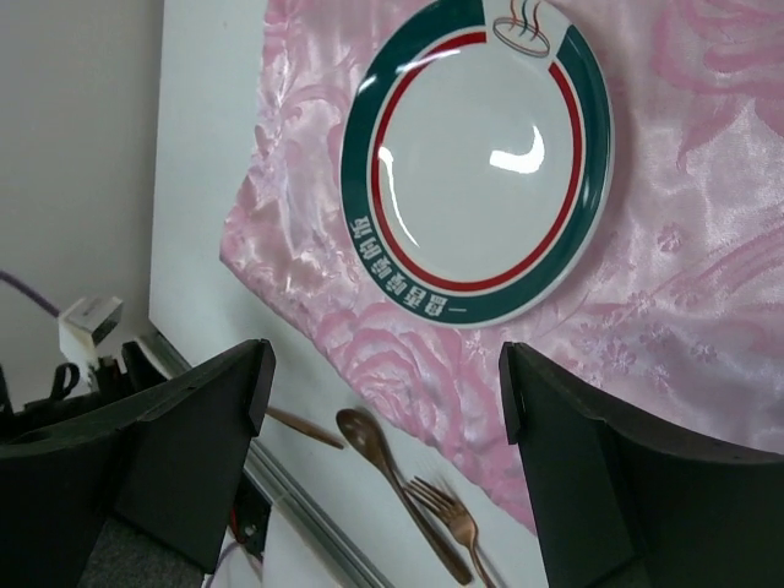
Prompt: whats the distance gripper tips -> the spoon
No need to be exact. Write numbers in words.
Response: two hundred sixty-five millimetres

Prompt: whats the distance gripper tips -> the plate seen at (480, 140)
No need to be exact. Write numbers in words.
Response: one hundred ninety-three millimetres

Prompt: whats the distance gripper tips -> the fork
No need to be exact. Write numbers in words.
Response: two hundred forty-eight millimetres

